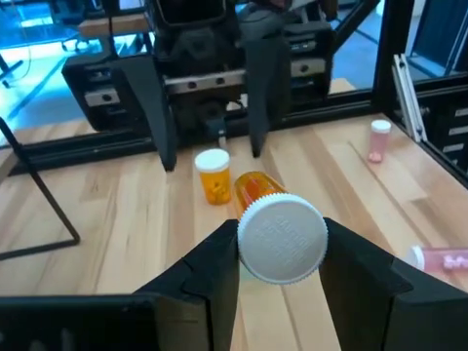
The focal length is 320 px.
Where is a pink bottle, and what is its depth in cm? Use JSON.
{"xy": [379, 126], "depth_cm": 46.0}
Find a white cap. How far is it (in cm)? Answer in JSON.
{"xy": [282, 227], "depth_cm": 9.1}
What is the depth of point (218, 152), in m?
0.42
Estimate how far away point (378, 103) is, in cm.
59.1
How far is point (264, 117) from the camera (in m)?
0.18
